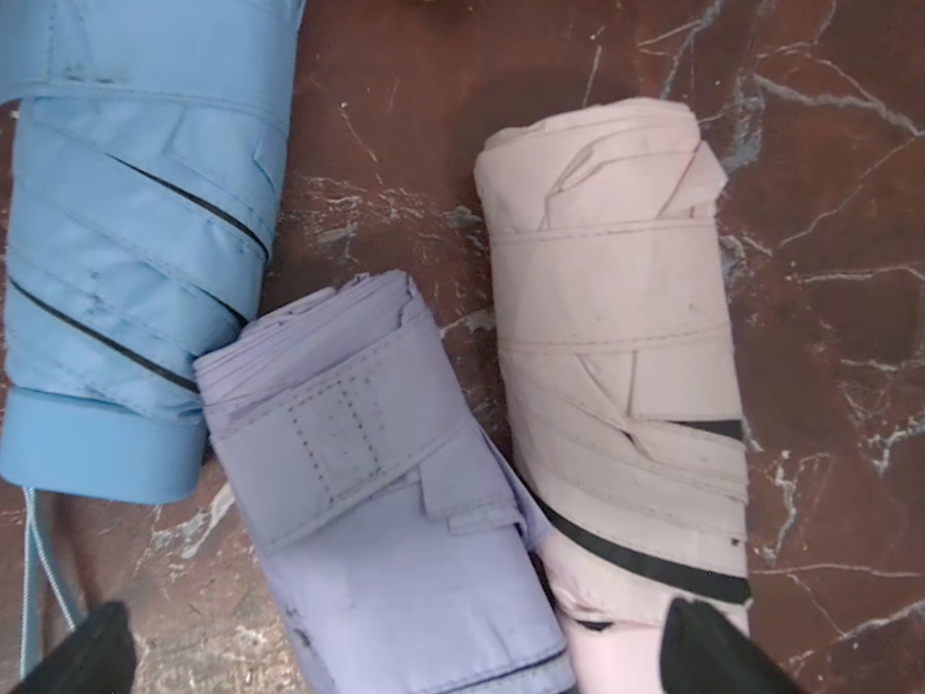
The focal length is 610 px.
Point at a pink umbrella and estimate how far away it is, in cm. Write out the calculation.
Position in the image: (618, 329)
Endpoints: (527, 486), (746, 457)
Span in pixels = √((746 - 527)² + (486 - 457)²) = 221 px
True span ≈ 6.0 cm
Distance = focal length · true span / span in pixels = 610 · 6.0 / 221 = 16.6 cm
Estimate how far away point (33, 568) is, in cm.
18.4
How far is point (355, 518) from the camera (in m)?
0.152
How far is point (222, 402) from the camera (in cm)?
15.5
